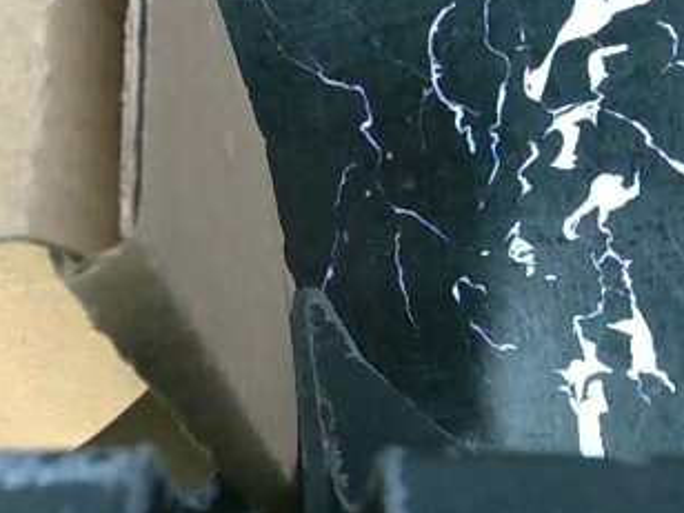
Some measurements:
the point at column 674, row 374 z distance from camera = 22.8 cm
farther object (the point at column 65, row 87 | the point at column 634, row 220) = the point at column 634, row 220
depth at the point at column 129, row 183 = 6.6 cm
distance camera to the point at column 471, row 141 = 22.9 cm
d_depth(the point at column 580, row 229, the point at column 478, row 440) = 14.3 cm
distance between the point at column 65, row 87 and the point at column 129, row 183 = 0.9 cm
